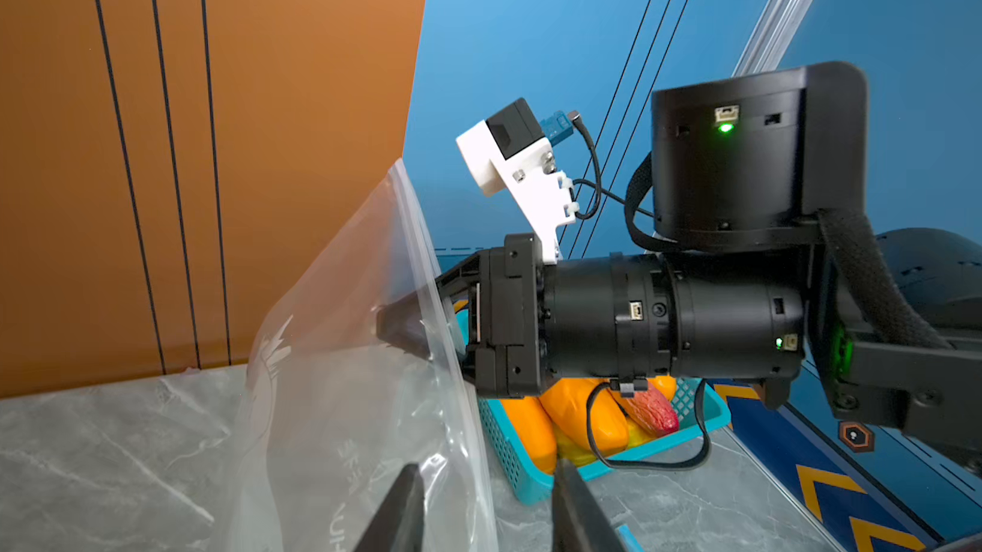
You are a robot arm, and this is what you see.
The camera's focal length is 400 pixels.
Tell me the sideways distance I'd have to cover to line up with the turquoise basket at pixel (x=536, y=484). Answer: right: 4.8 cm
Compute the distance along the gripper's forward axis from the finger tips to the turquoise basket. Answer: around 20.8 cm
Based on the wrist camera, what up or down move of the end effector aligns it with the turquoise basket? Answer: down: 29.9 cm
